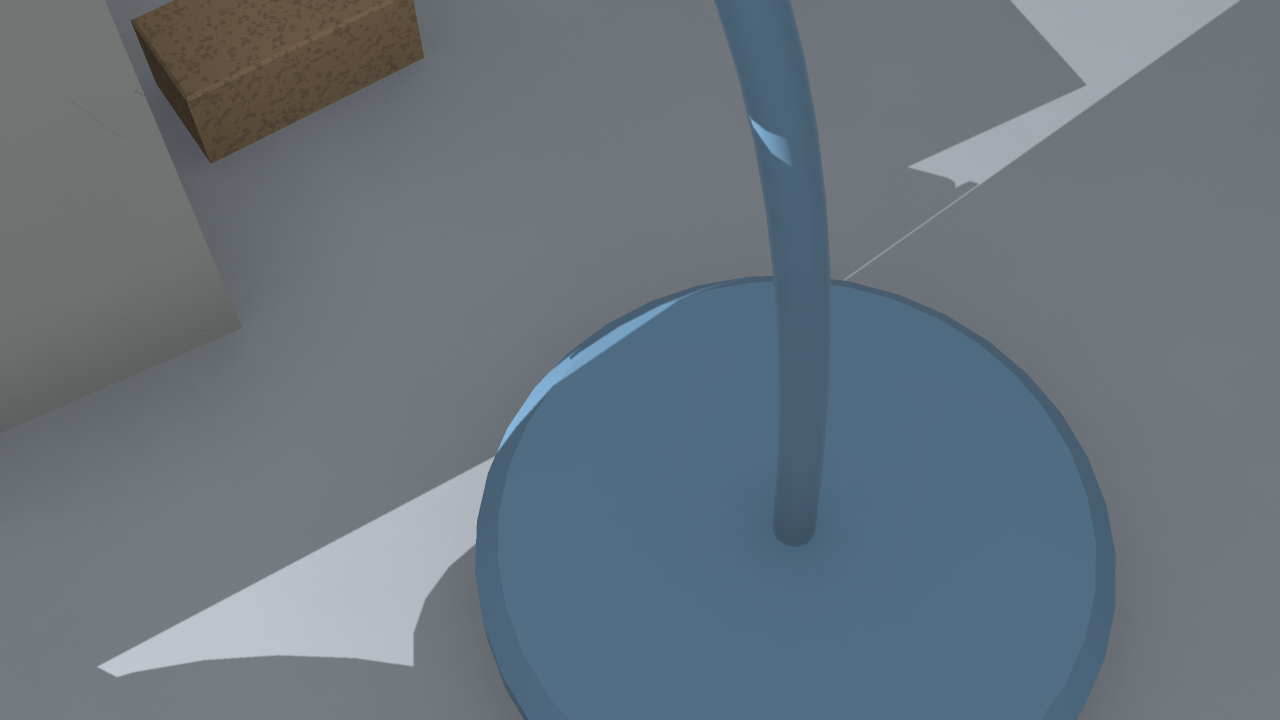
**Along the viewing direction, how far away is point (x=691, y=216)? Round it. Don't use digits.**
thirty-nine centimetres

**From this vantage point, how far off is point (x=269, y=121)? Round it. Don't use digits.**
forty centimetres

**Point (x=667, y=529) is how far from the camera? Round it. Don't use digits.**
thirty-three centimetres

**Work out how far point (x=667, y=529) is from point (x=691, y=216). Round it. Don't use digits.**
nine centimetres

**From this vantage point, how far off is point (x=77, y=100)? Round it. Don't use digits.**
thirty centimetres

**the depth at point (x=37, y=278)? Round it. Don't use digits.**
thirty-three centimetres

